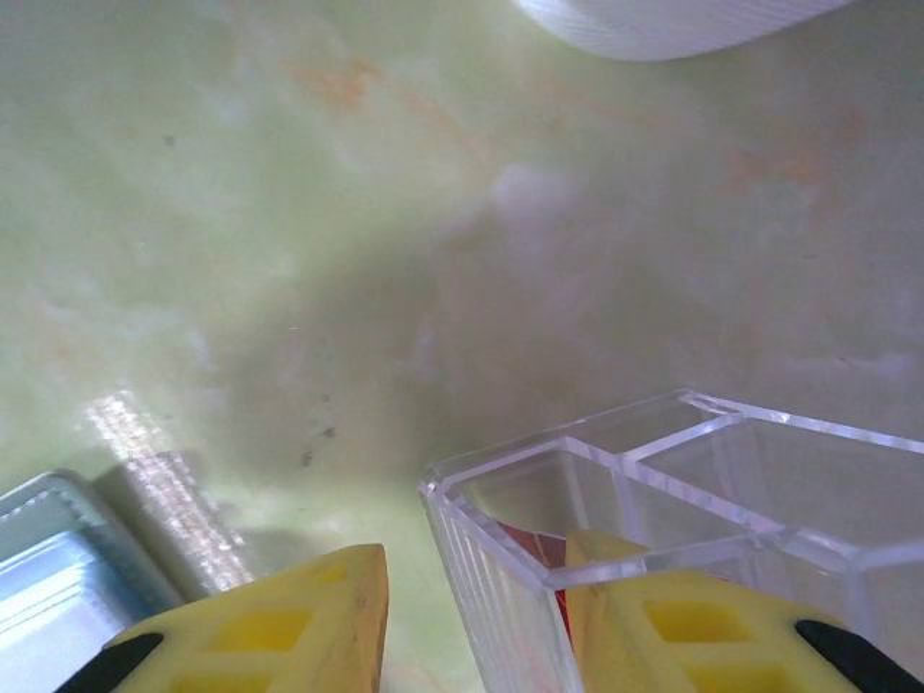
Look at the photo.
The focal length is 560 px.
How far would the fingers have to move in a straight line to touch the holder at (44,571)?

About 8.5 cm

